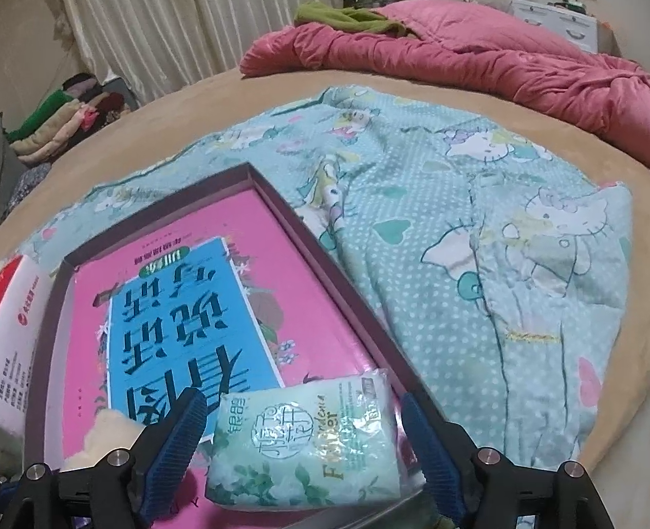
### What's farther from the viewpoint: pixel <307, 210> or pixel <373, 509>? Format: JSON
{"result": "pixel <307, 210>"}

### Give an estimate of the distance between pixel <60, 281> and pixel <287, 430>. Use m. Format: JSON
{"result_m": 0.28}

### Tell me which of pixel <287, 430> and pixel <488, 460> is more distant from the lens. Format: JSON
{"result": "pixel <287, 430>"}

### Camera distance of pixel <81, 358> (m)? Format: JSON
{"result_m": 0.19}

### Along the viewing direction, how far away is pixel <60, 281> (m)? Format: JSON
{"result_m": 0.24}

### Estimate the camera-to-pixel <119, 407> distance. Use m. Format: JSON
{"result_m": 0.16}

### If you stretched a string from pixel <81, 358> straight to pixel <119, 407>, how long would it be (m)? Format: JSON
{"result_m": 0.07}

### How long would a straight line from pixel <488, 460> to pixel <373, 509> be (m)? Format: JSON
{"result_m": 0.05}

